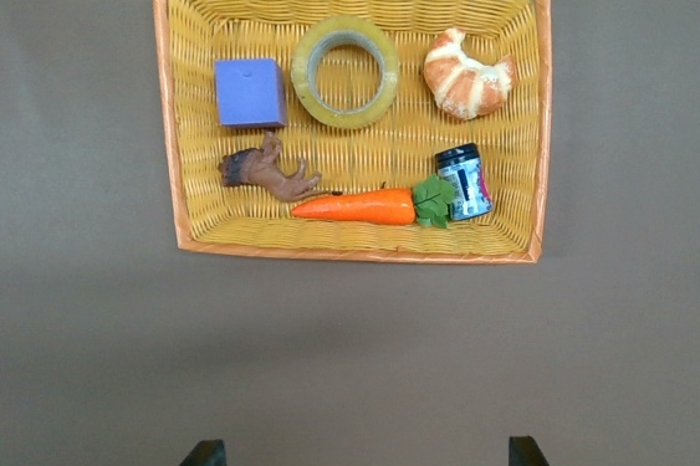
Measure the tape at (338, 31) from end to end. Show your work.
Actual size: about 10.9 cm
Endpoints: (341, 127), (348, 16)
Apparent size = sqrt((348 - 341)^2 + (127 - 16)^2) = 111 px
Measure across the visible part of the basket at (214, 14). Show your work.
Actual size: about 39.3 cm
Endpoints: (164, 116), (550, 116)
Apparent size = 550 - 164 = 386 px
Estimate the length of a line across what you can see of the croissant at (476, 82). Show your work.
Actual size: about 9.5 cm
Endpoints: (426, 57), (506, 98)
Apparent size = sqrt((506 - 426)^2 + (98 - 57)^2) = 90 px
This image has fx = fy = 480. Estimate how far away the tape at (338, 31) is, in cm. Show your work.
Distance = focal length * actual size / apparent size = 480 * 10.9 / 111 = 47.1 cm
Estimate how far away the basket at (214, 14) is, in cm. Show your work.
Distance = focal length * actual size / apparent size = 480 * 39.3 / 386 = 48.9 cm
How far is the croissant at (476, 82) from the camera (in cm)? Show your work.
Distance = focal length * actual size / apparent size = 480 * 9.5 / 90 = 50.7 cm
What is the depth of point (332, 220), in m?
0.560
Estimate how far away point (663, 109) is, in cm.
55.8
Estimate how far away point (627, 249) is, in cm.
58.6
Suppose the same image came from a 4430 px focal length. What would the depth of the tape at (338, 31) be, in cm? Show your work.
Distance = focal length * actual size / apparent size = 4430 * 10.9 / 111 = 435.0 cm
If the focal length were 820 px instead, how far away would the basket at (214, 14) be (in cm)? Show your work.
Distance = focal length * actual size / apparent size = 820 * 39.3 / 386 = 83.5 cm
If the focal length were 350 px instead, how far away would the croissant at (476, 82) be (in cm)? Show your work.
Distance = focal length * actual size / apparent size = 350 * 9.5 / 90 = 36.9 cm
